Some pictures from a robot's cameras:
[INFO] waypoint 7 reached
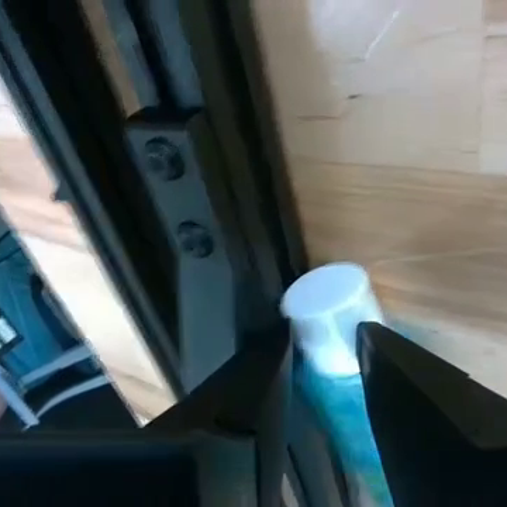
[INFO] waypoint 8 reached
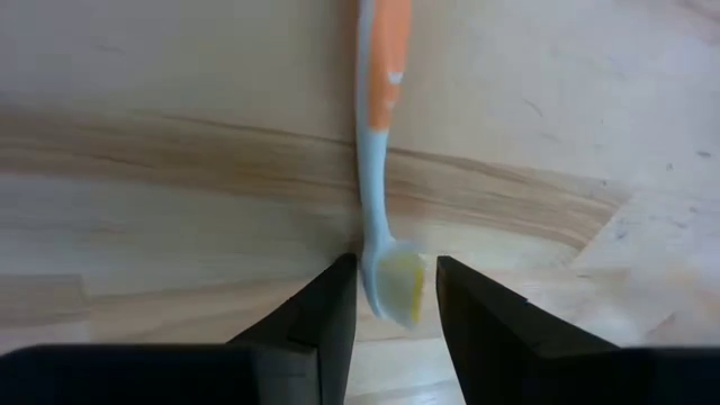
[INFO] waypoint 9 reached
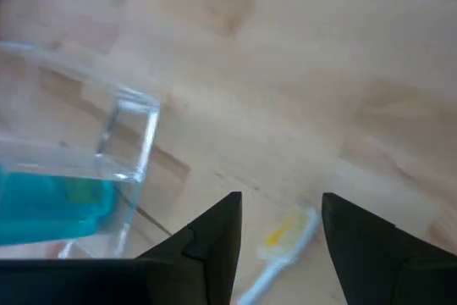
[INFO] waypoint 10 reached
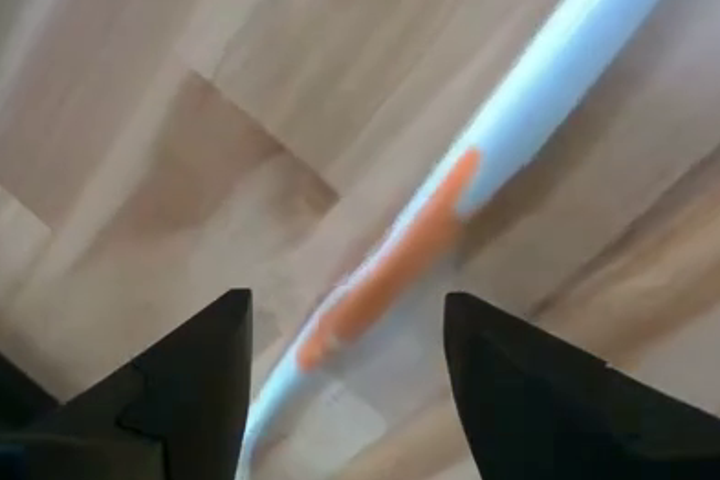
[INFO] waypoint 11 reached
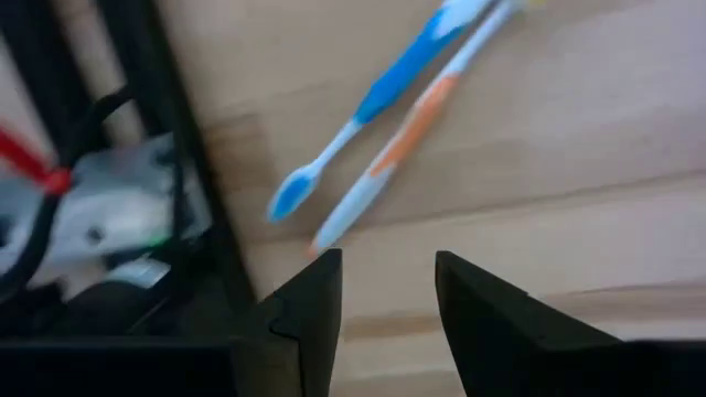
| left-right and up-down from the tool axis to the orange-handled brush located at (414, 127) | Right 1.7 cm, up 3.1 cm. |
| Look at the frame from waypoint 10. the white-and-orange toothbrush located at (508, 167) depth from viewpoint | 10.1 cm. |
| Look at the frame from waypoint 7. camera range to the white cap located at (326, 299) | 10.6 cm. |
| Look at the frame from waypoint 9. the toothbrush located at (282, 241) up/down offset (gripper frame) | Down 3.6 cm. |
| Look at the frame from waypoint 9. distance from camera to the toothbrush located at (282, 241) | 14.3 cm. |
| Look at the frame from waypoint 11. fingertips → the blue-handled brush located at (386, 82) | 8.8 cm. |
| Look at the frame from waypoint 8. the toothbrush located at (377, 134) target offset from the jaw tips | Left 0.7 cm, up 4.3 cm, back 1.7 cm. |
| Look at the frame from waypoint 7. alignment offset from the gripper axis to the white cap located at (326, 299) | Left 0.0 cm, up 1.0 cm. |
